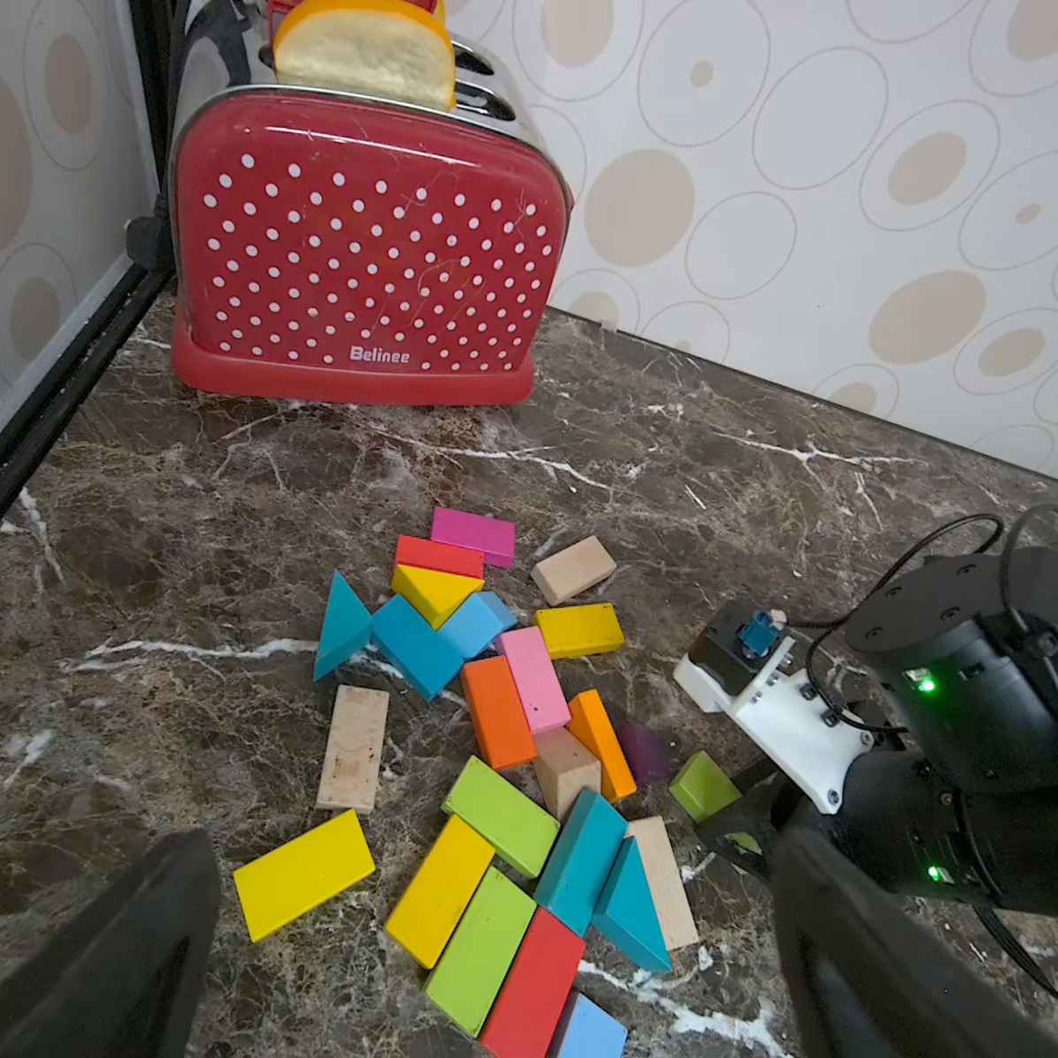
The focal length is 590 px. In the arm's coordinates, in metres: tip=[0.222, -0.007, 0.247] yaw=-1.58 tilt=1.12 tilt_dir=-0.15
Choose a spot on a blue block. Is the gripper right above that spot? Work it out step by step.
Blue block: pixel (585, 850)
Where the gripper would land: (352, 945)
Offset right in the picture ≈ 0.118 m
Offset up in the picture ≈ 0.040 m
Picture right, in the arm's axes = (cos(yaw), sin(yaw)) = (cos(-1.58), sin(-1.58)) = (-0.009, -1.000)
Picture up, in the arm's axes = (-sin(yaw), cos(yaw)) = (1.000, -0.009)
Move = offset right × picture right + offset up × picture up = 0.118 × (-0.009, -1.000) + 0.040 × (1.000, -0.009) = (0.039, -0.118) m
Goal = tip + move = (0.222, -0.007) + (0.039, -0.118) = (0.261, -0.125) m
Distance to move = √(0.039² + (-0.118)²) = 0.124 m
Lined up (within 0.02 m)? 0.124 ≥ 0.02, so no
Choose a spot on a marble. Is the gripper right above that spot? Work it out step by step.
Marble: pixel (103, 707)
Where the gripper would land: (352, 945)
Offset right in the picture ≈ -0.142 m
Offset up in the picture ≈ 0.097 m
Picture right, in the arm's axes = (cos(yaw), sin(yaw)) = (cos(-1.58), sin(-1.58)) = (-0.009, -1.000)
Picture up, in the arm's axes = (-sin(yaw), cos(yaw)) = (1.000, -0.009)
Move = offset right × picture right + offset up × picture up = -0.142 × (-0.009, -1.000) + 0.097 × (1.000, -0.009) = (0.098, 0.141) m
Goal = tip + move = (0.222, -0.007) + (0.098, 0.141) = (0.320, 0.134) m
Distance to move = √(0.098² + 0.141²) = 0.172 m
Lined up (within 0.02 m)? 0.172 ≥ 0.02, so no
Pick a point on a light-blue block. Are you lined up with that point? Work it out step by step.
Light-blue block: pixel (627, 916)
Where the gripper would land: (352, 945)
Offset right in the picture ≈ 0.134 m
Offset up in the picture ≈ 0.011 m
Picture right, in the arm's axes = (cos(yaw), sin(yaw)) = (cos(-1.58), sin(-1.58)) = (-0.009, -1.000)
Picture up, in the arm's axes = (-sin(yaw), cos(yaw)) = (1.000, -0.009)
Move = offset right × picture right + offset up × picture up = 0.134 × (-0.009, -1.000) + 0.011 × (1.000, -0.009) = (0.010, -0.134) m
Goal = tip + move = (0.222, -0.007) + (0.010, -0.134) = (0.232, -0.141) m
Distance to move = √(0.010² + (-0.134)²) = 0.134 m
Lined up (within 0.02 m)? 0.134 ≥ 0.02, so no
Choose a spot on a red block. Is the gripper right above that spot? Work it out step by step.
Red block: pixel (526, 1011)
Where the gripper would land: (352, 945)
Offset right in the picture ≈ 0.083 m
Offset up in the picture ≈ -0.024 m
Picture right, in the arm's axes = (cos(yaw), sin(yaw)) = (cos(-1.58), sin(-1.58)) = (-0.009, -1.000)
Picture up, in the arm's axes = (-sin(yaw), cos(yaw)) = (1.000, -0.009)
Move = offset right × picture right + offset up × picture up = 0.083 × (-0.009, -1.000) + (-0.024) × (1.000, -0.009) = (-0.025, -0.083) m
Goal = tip + move = (0.222, -0.007) + (-0.025, -0.083) = (0.197, -0.090) m
Distance to move = √((-0.025)² + (-0.083)²) = 0.087 m
Lined up (within 0.02 m)? 0.087 ≥ 0.02, so no
